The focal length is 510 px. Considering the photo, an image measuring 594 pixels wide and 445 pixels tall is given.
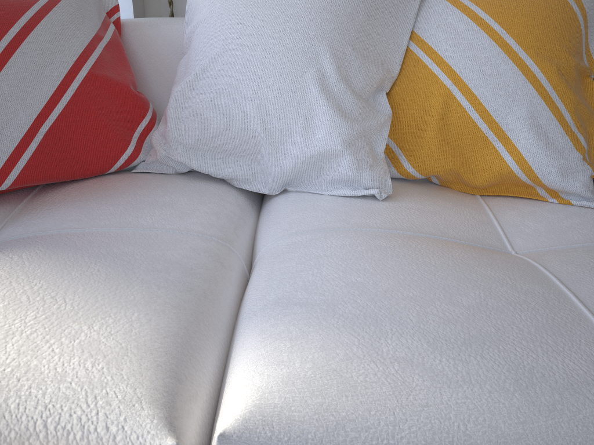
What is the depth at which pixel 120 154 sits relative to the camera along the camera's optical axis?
1.02m

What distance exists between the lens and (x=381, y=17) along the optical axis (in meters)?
0.98

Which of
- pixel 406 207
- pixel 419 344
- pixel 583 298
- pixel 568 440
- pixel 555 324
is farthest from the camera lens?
pixel 406 207

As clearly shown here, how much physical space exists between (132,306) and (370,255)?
310 mm

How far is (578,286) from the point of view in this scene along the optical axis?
65 cm

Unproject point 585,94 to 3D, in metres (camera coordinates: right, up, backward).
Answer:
(0.54, 0.24, -0.96)

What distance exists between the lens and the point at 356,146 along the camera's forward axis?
0.91 m

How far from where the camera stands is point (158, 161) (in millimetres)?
1034

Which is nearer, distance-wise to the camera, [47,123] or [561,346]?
[561,346]

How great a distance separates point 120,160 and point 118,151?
0.7 inches

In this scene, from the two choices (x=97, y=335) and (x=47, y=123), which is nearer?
(x=97, y=335)

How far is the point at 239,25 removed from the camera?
0.97 m

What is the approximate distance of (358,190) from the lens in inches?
35.8

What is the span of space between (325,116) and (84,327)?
1.78ft

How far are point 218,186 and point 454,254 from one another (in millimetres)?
486

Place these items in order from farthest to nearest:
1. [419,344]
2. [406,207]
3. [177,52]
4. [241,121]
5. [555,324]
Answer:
[177,52], [241,121], [406,207], [555,324], [419,344]

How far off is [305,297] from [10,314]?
321mm

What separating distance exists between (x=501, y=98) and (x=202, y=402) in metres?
0.72

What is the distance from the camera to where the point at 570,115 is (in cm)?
90

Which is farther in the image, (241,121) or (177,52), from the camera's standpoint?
(177,52)

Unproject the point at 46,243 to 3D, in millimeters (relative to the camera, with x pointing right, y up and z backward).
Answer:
(-360, -30, -740)

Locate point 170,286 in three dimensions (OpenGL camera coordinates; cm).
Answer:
(-16, -8, -64)

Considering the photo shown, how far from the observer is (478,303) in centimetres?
59
